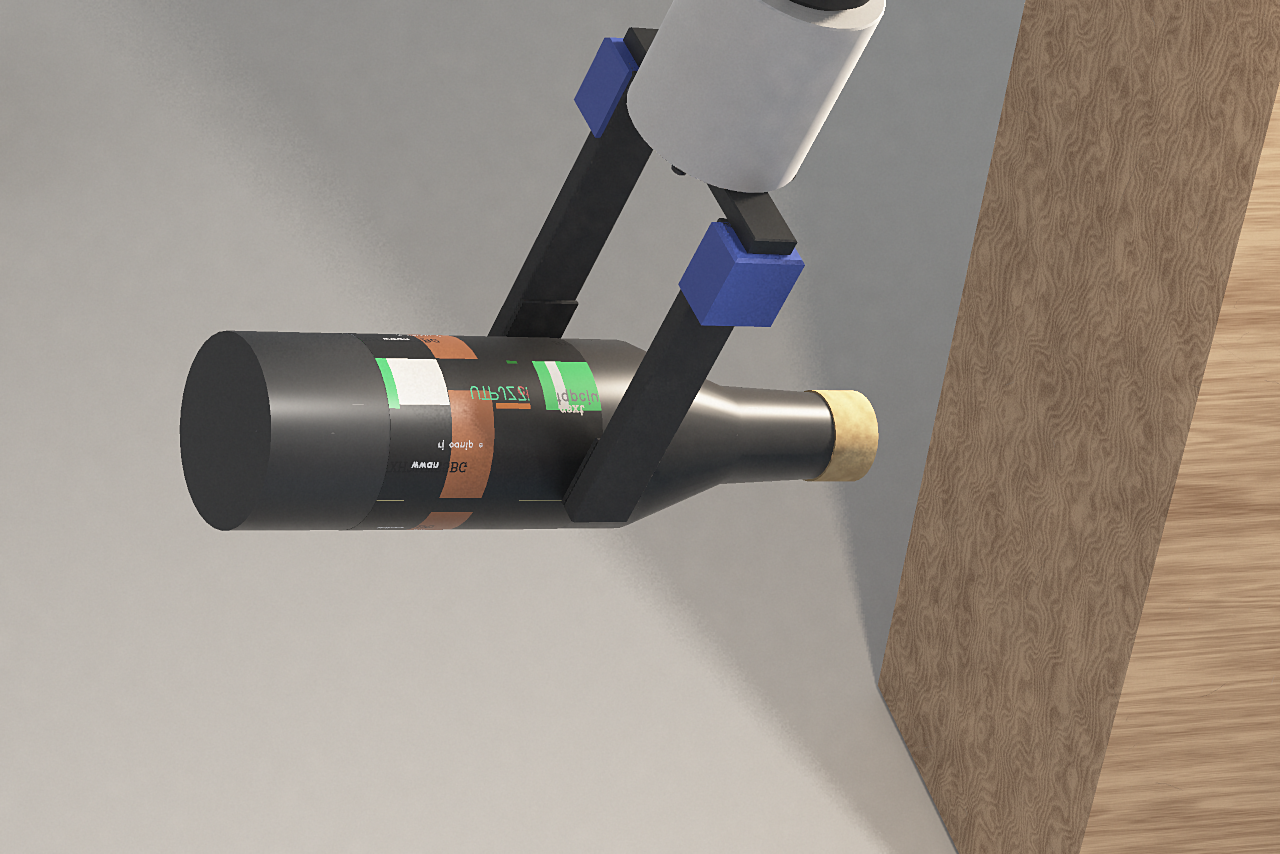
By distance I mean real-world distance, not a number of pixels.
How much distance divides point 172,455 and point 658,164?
1.833ft

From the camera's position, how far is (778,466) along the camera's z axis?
1.330 m

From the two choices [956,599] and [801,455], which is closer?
[801,455]

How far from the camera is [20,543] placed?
105.28 inches

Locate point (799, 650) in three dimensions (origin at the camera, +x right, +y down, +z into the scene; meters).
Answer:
(0.104, 0.146, 2.694)

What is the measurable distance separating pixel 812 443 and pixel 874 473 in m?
1.541

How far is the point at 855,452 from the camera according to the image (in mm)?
1343

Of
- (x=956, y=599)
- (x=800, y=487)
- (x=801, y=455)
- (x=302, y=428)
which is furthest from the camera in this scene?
(x=800, y=487)

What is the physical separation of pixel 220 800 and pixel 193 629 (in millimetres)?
166

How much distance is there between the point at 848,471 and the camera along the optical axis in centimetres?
134.7

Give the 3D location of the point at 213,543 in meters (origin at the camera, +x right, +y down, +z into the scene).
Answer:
(-0.280, 0.076, 2.702)

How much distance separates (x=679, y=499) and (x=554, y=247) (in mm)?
92

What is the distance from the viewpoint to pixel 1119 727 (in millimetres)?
2306

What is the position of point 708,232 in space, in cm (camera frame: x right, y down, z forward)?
(2.0, -5.7, 120.2)

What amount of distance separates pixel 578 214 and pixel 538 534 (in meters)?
1.490

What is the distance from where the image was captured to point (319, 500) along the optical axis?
4.025ft

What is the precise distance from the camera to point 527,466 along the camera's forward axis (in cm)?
125.9

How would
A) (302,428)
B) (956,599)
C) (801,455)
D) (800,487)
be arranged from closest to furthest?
(302,428), (801,455), (956,599), (800,487)

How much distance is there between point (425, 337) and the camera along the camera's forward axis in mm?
1263

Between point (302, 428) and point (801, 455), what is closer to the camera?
point (302, 428)

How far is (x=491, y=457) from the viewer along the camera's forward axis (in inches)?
49.24

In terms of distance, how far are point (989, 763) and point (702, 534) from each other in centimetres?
36.6

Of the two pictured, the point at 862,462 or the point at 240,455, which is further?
the point at 862,462
